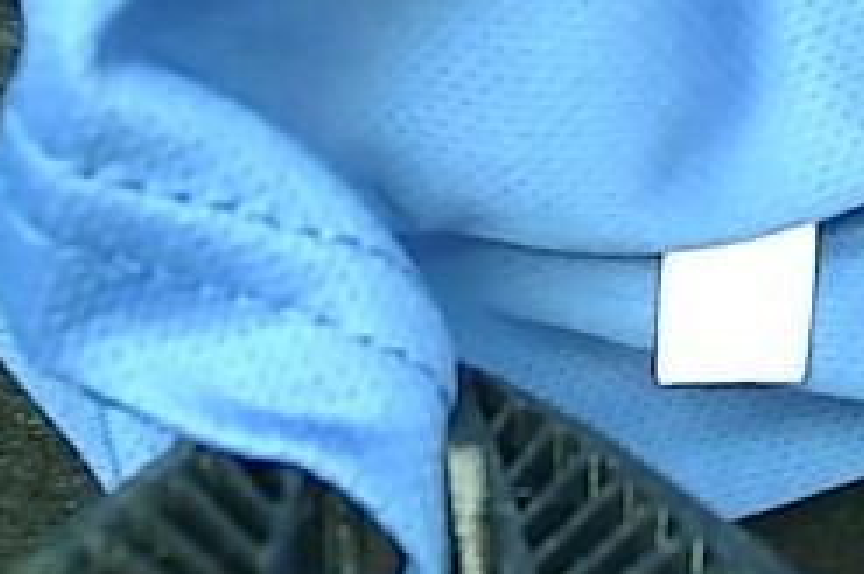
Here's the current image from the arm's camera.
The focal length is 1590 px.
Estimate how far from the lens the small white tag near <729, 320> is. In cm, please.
It's roughly 15 cm from the lens.
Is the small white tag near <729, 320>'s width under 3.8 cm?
Yes
